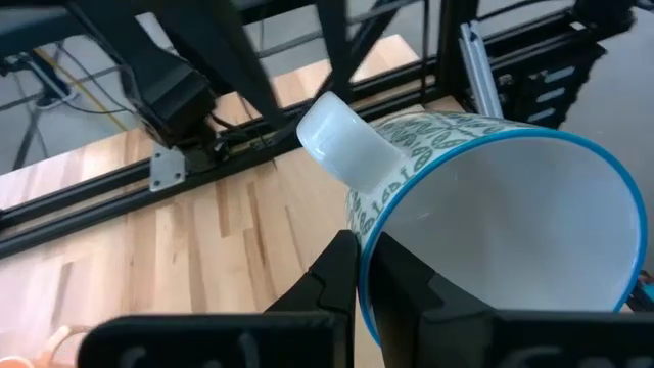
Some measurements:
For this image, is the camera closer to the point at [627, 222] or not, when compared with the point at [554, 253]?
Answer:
yep
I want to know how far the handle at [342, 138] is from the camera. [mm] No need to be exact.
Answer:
100mm
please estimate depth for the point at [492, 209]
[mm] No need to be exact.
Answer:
137mm
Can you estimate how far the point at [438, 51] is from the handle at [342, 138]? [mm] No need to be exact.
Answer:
409mm
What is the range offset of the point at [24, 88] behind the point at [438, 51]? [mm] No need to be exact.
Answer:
2206mm
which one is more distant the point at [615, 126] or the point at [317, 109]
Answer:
the point at [615, 126]
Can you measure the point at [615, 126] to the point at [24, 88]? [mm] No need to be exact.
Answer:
3893mm
